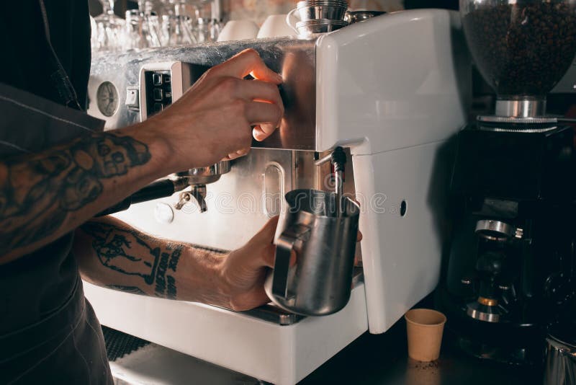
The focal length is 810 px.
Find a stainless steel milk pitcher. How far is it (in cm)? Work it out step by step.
Location: (315, 253)
Edges: (304, 313), (323, 191)
Apparent size = √((323 - 304)² + (313 - 191)²) = 123 px
Physical size ≈ 12.0 cm
Distance = focal length · physical size / apparent size = 810 · 12.0 / 123 = 79.0 cm
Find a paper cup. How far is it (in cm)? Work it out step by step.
Location: (424, 334)
Edges: (424, 361), (425, 308)
Apparent size = √((425 - 424)² + (361 - 308)²) = 53 px
Physical size ≈ 6.3 cm
Distance = focal length · physical size / apparent size = 810 · 6.3 / 53 = 96.3 cm
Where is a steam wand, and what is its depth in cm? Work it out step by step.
Location: (338, 174)
Edges: (334, 148), (341, 215)
Apparent size = √((341 - 334)² + (215 - 148)²) = 67 px
Physical size ≈ 6.8 cm
Distance = focal length · physical size / apparent size = 810 · 6.8 / 67 = 82.2 cm
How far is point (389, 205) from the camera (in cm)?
93.2
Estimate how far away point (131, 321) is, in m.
1.001
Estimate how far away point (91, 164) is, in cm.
70.6
